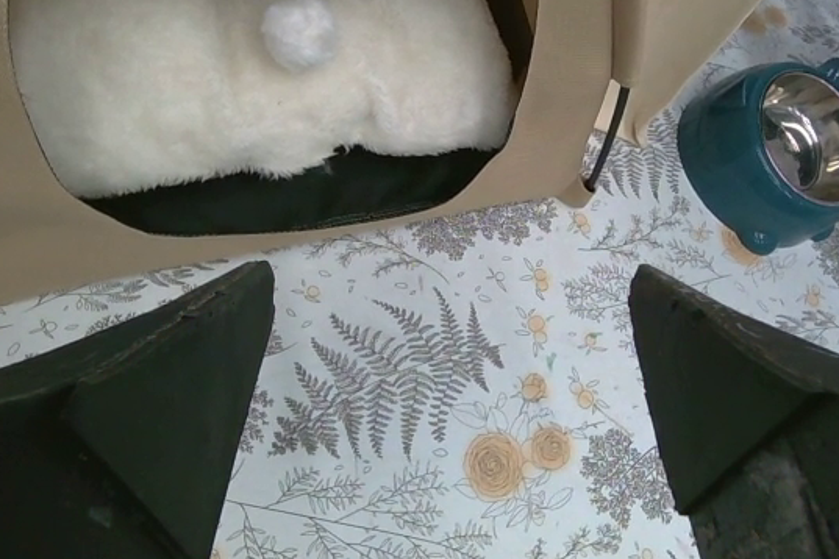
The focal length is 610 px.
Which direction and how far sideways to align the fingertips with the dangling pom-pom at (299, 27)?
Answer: Left: 78 millimeters.
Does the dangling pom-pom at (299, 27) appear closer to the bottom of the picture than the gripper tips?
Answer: No.
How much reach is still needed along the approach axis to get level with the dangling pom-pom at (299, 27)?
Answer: About 183 millimeters.
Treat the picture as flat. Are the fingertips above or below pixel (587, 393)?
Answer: Above.
